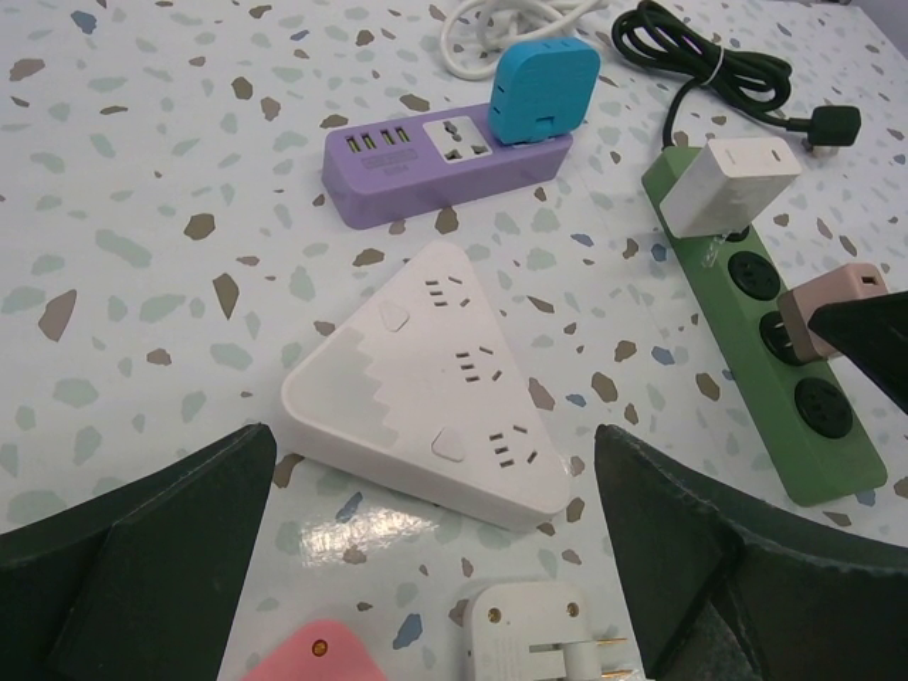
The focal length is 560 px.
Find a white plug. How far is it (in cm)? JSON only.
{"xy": [735, 176], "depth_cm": 29.8}
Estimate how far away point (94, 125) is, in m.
0.308
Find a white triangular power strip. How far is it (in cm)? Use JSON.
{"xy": [412, 400], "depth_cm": 23.7}
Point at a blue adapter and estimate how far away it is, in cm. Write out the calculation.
Position in the image: (544, 77)
Endpoints: (544, 40), (544, 139)
Span in pixels = 139 − 40 = 99 px
Actual span ≈ 5.7 cm
Depth = focal length × actual span ÷ span in pixels = 560 × 5.7 ÷ 99 = 32.2 cm
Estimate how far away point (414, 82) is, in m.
0.392
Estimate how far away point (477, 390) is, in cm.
25.4
